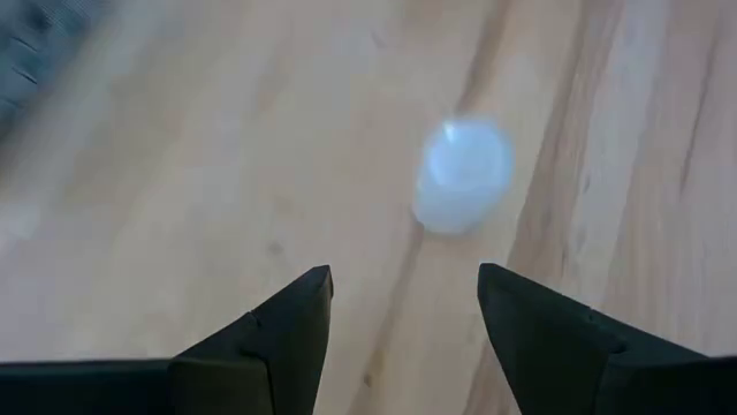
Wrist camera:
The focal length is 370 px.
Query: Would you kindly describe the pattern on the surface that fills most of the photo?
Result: It has a wood grain pattern with lighter and darker streaks.
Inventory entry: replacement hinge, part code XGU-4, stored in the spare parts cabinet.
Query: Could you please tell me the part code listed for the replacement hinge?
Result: XGU-4
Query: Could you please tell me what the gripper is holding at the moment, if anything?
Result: Nothing
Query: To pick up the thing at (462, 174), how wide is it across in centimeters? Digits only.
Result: 4.7
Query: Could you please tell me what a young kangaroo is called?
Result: A young kangaroo is called a joey.
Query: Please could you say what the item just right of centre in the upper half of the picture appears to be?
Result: A blurry, whitish rounded object
